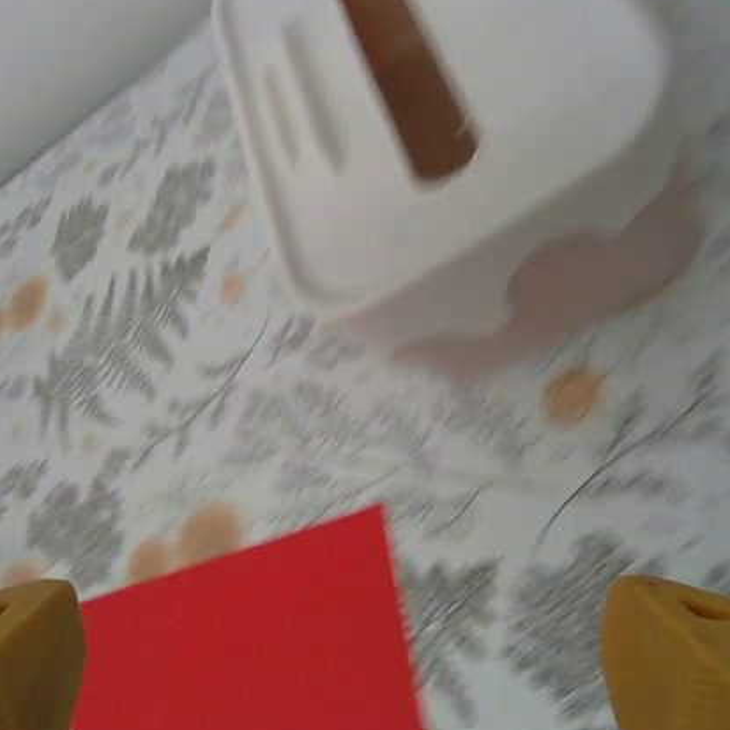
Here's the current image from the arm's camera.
In this camera frame, is the red paper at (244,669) above or below where the gripper is pointing, i.e. should it move up or down?
down
Which way, and how far, should the hand shift sideways to be centered on the red paper? Give it in inches.
left: 1.6 inches
What is the remaining forward travel for the fingers to reach the red paper? Give it in inches.
roughly 5.3 inches
